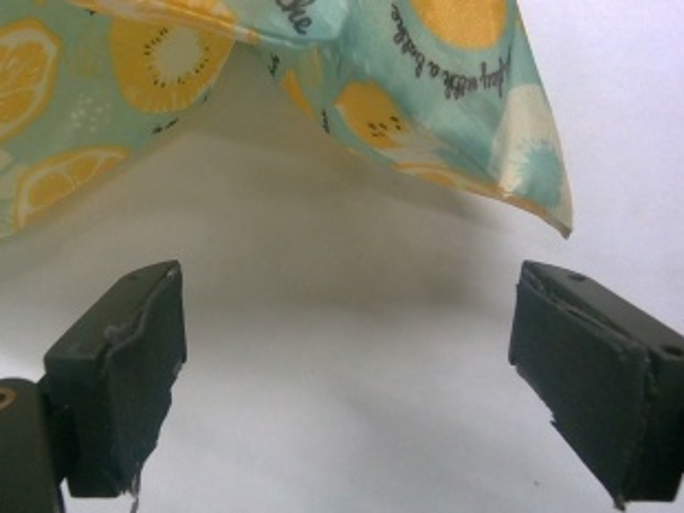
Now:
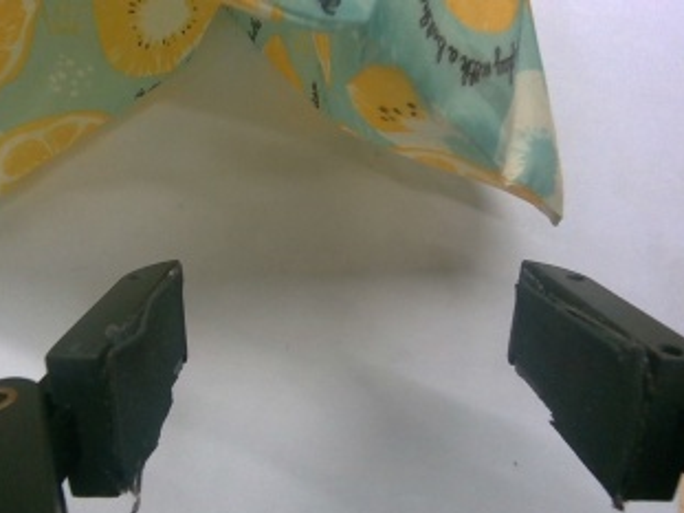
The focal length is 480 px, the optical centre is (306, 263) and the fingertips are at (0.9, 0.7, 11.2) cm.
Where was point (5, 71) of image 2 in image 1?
[30, 109]
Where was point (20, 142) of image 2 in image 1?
[44, 174]
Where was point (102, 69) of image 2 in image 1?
[119, 106]
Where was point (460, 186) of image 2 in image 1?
[465, 202]
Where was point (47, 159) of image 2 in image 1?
[69, 191]
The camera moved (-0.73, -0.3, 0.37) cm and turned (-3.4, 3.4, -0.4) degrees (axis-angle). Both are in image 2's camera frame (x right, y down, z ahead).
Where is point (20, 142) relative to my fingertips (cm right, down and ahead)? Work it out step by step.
Match in image 1: (44, 174)
Lens distortion: small
Corrected for the turn = (44, 174) rotated by (3.4, -3.4, 0.4) degrees = (3, 138)
Disparity in x = 3 - 20 = -17 px
Pixels from centre = 3 - 306 = -303 px
Depth = (focal length * move right - pixels from centre * move ahead) / disparity = (480 * (-0.73) - (-303) * 0.37) / (-17) = (-350.4 - (-112.11)) / (-17) = -238.29 / (-17) = 14.0 cm
Right of the camera = (x - centre x) * depth / focal length = (20 - 306) * 14.0 / 480 = -8.3 cm
Down from the camera = (y - centre y) * depth / focal length = (142 - 263) * 14.0 / 480 = -3.5 cm
From the fingertips = (right, down, depth) - fingertips = (-8.3, -3.5, 14.0) - (0.9, 0.7, 11.2) = (-9.2, -4.2, 2.8) cm
Between the fingers? no
